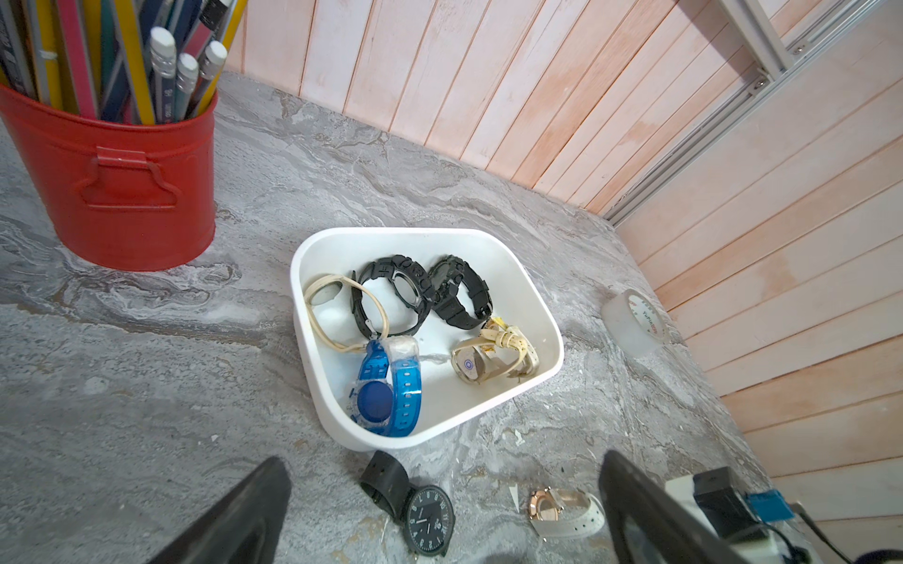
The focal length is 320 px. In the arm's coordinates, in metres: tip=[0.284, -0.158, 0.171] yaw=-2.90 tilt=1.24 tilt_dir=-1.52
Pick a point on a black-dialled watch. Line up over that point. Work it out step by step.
Black-dialled watch: at (429, 520)
Where the gripper would land: (325, 529)
Offset right in the image ≈ 0.070 m
Offset up in the image ≈ 0.008 m
Image right, in the arm's axes = (cos(yaw), sin(yaw)) = (cos(-2.90), sin(-2.90)) = (-0.971, -0.239)
Image up, in the arm's axes = (-sin(yaw), cos(yaw)) = (0.239, -0.971)
Move = offset right × image right + offset up × image up = 0.070 × (-0.971, -0.239) + 0.008 × (0.239, -0.971) = (-0.066, -0.024) m
Target = tip + move = (0.284, -0.158) + (-0.066, -0.024) = (0.218, -0.182) m
Length of the move = √((-0.066)² + (-0.024)²) = 0.070 m
Lined up before the move (within 0.02 m)? 0.070 ≥ 0.02, so no
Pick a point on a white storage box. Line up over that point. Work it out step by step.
White storage box: at (405, 233)
Where the gripper would land: (325, 529)
Offset right in the image ≈ 0.009 m
Offset up in the image ≈ 0.202 m
Image right, in the arm's axes = (cos(yaw), sin(yaw)) = (cos(-2.90), sin(-2.90)) = (-0.971, -0.239)
Image up, in the arm's axes = (-sin(yaw), cos(yaw)) = (0.239, -0.971)
Move = offset right × image right + offset up × image up = 0.009 × (-0.971, -0.239) + 0.202 × (0.239, -0.971) = (0.040, -0.198) m
Target = tip + move = (0.284, -0.158) + (0.040, -0.198) = (0.324, -0.356) m
Length of the move = √(0.040² + (-0.198)²) = 0.202 m
Lined up before the move (within 0.02 m)? 0.202 ≥ 0.02, so no
